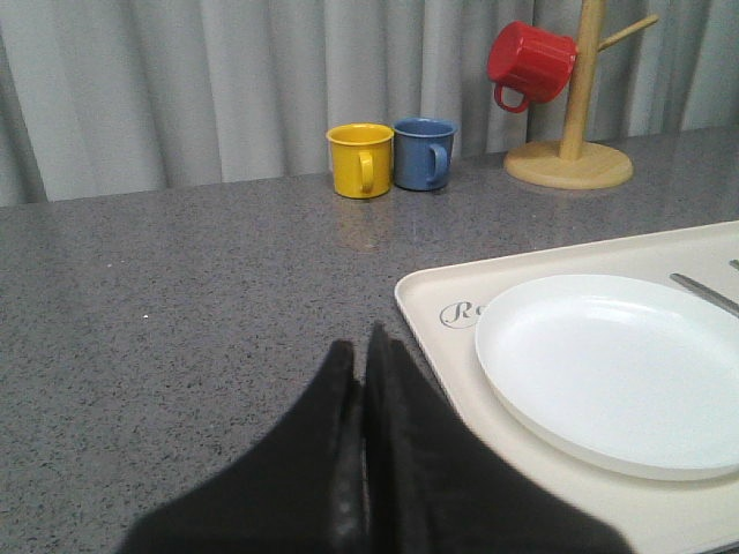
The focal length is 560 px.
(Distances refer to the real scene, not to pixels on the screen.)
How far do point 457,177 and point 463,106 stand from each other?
0.356 feet

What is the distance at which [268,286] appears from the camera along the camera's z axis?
480 mm

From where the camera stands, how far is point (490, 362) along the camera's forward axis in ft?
1.202

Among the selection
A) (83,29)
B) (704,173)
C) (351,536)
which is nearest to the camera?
(351,536)

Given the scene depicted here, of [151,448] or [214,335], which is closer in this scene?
[151,448]

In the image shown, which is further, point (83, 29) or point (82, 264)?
point (83, 29)

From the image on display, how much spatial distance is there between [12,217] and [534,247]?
1.818 ft

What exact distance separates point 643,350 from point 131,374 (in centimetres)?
34.6

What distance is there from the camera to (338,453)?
76 millimetres

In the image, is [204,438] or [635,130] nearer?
[204,438]

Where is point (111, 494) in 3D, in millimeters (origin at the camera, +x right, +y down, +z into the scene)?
(-136, 127, 299)

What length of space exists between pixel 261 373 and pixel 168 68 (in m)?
0.422

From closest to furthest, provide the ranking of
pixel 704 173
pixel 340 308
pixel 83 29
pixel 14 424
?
pixel 14 424, pixel 340 308, pixel 83 29, pixel 704 173

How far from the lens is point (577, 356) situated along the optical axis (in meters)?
0.382

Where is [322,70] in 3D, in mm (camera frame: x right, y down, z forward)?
(-58, -218, 685)

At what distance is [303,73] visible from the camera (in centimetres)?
68.3

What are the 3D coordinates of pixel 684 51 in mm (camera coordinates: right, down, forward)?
(437, -279, 795)

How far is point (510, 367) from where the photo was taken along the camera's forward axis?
0.372 meters

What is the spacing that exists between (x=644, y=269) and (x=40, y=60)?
2.057 ft

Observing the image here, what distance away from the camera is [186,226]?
0.593 meters

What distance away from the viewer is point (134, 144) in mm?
658

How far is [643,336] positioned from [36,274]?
1.653ft

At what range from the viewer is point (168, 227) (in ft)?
1.938
